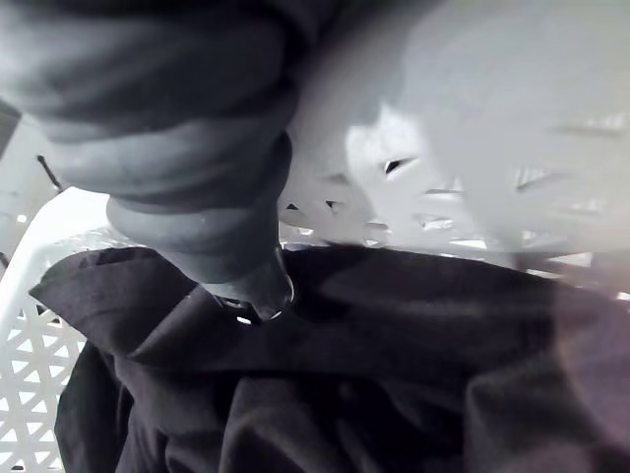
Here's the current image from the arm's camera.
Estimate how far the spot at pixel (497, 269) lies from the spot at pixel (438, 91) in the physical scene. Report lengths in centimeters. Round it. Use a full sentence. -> In the real scene, the spot at pixel (438, 91) and the spot at pixel (497, 269) are separated by 6 cm, point to point.
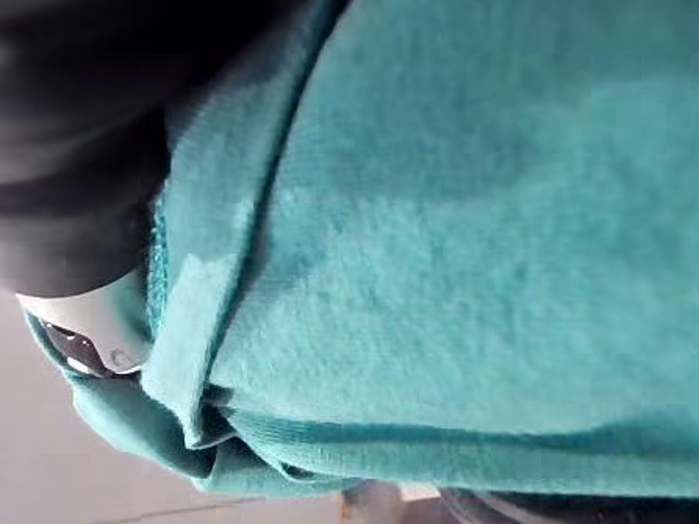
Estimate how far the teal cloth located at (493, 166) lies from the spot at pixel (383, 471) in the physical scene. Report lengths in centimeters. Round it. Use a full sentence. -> In the real scene, the spot at pixel (383, 471) and the teal cloth located at (493, 166) are separated by 5 cm, point to point.
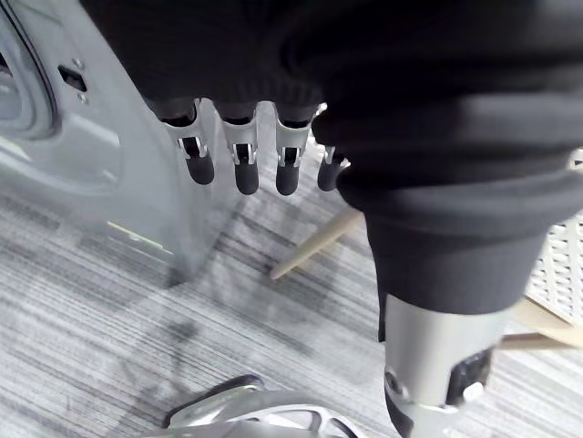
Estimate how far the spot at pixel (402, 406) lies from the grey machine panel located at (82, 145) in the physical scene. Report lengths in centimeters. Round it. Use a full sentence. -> In the real scene, the grey machine panel located at (82, 145) and the spot at pixel (402, 406) are separated by 34 cm, point to point.
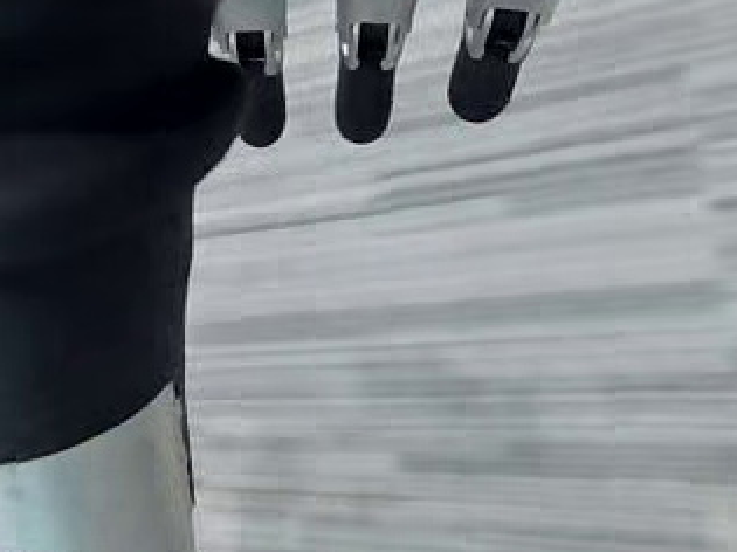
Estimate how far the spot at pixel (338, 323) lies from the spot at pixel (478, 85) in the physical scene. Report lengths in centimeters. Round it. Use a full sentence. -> In the real scene, the spot at pixel (478, 85) and the spot at pixel (338, 323) are separated by 53 cm, point to point.
